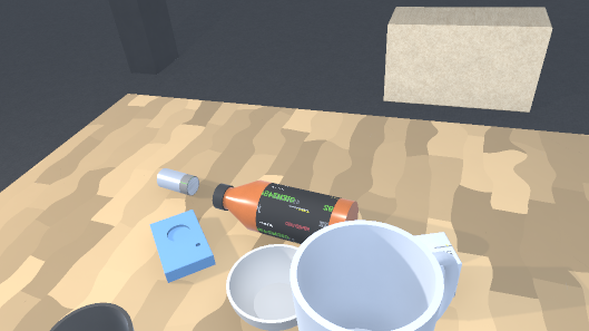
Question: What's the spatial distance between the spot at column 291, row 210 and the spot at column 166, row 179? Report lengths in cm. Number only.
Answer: 20

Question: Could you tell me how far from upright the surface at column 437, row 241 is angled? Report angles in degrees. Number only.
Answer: 90

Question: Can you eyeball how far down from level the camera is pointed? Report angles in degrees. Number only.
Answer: 36

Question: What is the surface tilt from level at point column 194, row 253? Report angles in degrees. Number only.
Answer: 0

